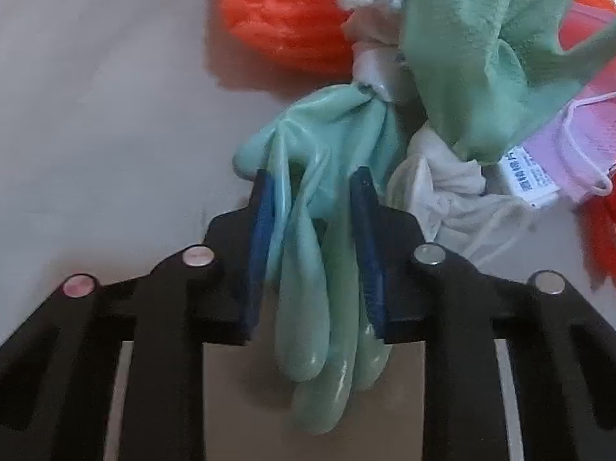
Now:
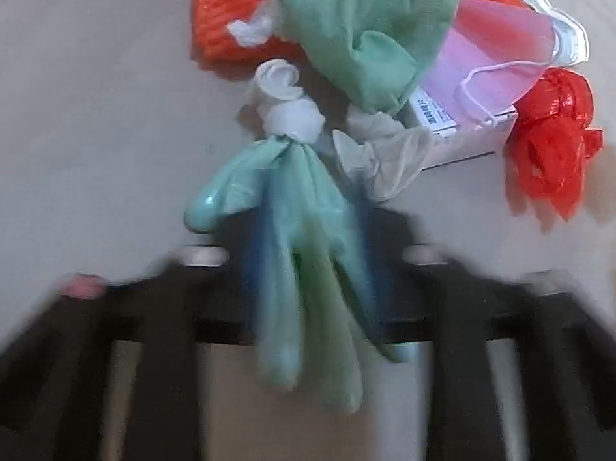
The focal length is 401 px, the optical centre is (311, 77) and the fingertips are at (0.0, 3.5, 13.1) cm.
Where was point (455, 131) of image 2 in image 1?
[556, 198]
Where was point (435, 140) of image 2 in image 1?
[530, 215]
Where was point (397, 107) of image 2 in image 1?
[493, 159]
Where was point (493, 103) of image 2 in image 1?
[601, 154]
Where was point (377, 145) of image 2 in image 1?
[453, 202]
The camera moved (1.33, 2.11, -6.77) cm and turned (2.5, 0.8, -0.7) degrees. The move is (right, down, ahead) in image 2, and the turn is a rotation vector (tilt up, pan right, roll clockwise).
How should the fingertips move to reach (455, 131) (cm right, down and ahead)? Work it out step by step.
Match in image 1: (556, 198)
Lens distortion: too large to triangulate
Depth by eye ≈ 18.0 cm
Right of the camera ≈ 6.8 cm
Down from the camera ≈ 2.6 cm
Offset = (right, down, depth) − fingertips = (6.8, 2.6, 18.0) − (0.0, 3.5, 13.1) = (6.8, -0.9, 4.9) cm
Between the fingers? no
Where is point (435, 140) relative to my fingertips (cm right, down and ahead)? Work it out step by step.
Match in image 1: (530, 215)
Lens distortion: too large to triangulate
Depth by eye ≈ 17.8 cm
Right of the camera ≈ 5.7 cm
Down from the camera ≈ 2.9 cm
Offset = (right, down, depth) − fingertips = (5.7, 2.9, 17.8) − (0.0, 3.5, 13.1) = (5.7, -0.6, 4.7) cm
Between the fingers? no
